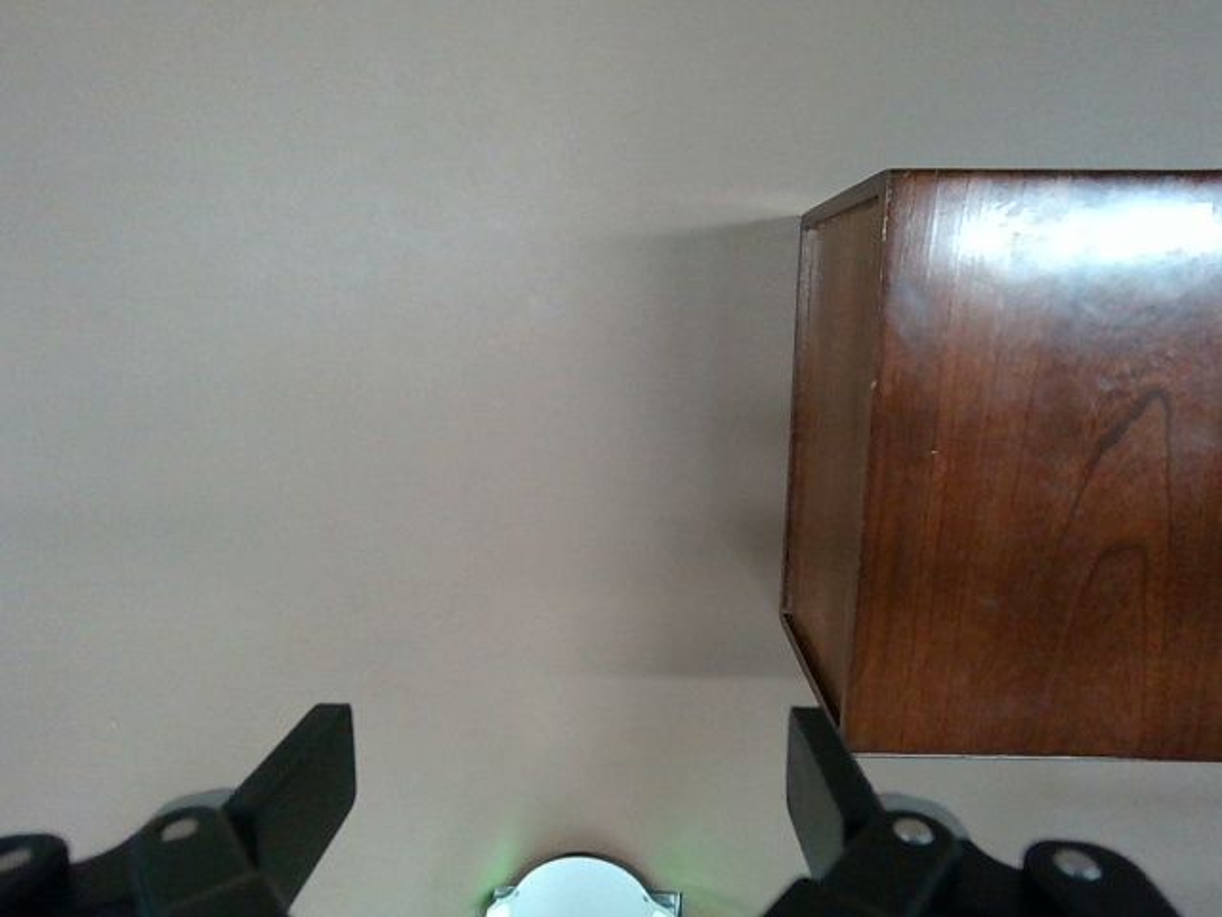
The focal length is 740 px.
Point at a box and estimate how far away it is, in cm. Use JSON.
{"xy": [1032, 461], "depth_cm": 41.5}
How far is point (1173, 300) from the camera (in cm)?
39.5
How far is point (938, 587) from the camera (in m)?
0.432
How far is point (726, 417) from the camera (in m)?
0.626
